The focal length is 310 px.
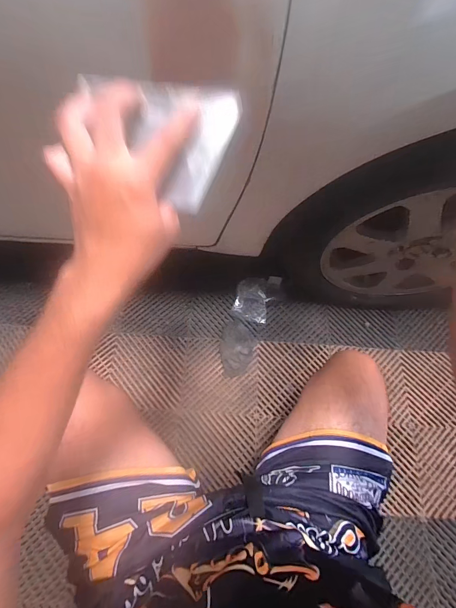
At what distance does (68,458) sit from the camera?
487 millimetres

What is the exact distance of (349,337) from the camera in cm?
89.1

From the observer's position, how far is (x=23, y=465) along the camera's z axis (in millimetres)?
248

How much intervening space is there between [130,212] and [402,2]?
0.963 ft

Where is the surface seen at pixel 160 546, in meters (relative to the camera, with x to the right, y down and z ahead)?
(-0.094, 0.337, 0.430)

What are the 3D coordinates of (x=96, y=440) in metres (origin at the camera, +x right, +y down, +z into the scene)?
(-0.216, 0.223, 0.507)

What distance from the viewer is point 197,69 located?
1.062 feet

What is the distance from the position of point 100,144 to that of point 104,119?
0.059 feet

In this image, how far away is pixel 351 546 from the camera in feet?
1.473

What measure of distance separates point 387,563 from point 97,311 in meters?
0.860

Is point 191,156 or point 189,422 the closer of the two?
point 191,156

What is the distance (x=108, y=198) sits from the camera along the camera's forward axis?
232 mm

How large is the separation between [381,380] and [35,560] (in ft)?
2.806

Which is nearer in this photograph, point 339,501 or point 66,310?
point 66,310

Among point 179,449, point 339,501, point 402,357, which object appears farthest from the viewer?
point 402,357

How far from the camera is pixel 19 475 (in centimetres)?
24.7

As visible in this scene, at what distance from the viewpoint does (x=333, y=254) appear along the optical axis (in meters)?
0.699

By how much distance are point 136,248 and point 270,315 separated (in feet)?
2.296

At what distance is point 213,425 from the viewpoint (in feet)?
2.636

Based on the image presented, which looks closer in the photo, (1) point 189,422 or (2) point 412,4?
(2) point 412,4

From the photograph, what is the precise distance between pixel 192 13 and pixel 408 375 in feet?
2.952

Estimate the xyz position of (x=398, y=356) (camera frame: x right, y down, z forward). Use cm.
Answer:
(48.1, 14.8, 87.2)

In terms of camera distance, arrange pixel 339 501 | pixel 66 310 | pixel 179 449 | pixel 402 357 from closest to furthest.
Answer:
pixel 66 310 → pixel 339 501 → pixel 179 449 → pixel 402 357
